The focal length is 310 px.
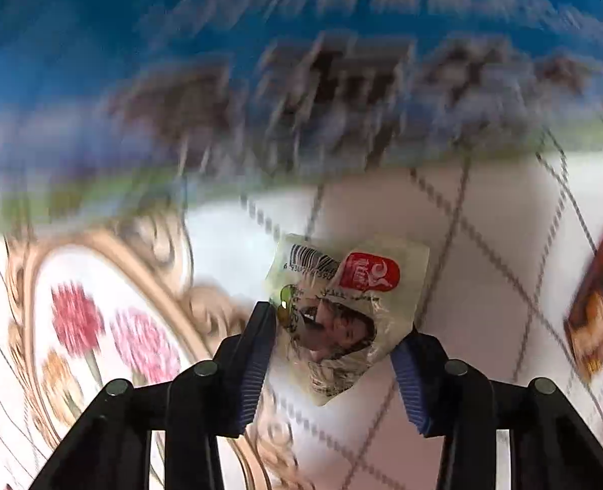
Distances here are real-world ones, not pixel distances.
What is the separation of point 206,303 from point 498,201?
0.428ft

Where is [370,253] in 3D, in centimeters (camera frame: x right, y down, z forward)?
(2.4, 0.3, 10.4)

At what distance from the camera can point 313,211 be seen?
0.12 metres

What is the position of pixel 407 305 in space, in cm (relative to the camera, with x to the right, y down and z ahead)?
(3.5, 2.1, 9.9)

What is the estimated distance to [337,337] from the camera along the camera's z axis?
0.10m

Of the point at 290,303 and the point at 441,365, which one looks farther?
the point at 290,303

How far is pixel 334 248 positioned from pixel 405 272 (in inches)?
1.10

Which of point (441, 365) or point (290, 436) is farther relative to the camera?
point (290, 436)

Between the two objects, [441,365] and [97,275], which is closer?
[441,365]

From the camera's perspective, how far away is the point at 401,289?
0.329 feet

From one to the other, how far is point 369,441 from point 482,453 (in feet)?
0.28

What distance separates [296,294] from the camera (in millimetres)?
110

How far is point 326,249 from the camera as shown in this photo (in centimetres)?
11.5

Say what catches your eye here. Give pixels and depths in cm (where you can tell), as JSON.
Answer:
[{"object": "small crumpled clear snack packet", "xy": [343, 313]}, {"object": "floral medallion", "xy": [94, 339], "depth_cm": 13.5}, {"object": "big blue carton", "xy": [306, 36]}]

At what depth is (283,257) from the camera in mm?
117

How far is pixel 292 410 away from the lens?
120mm

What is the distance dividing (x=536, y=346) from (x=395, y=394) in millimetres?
72

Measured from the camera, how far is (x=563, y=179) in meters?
0.11
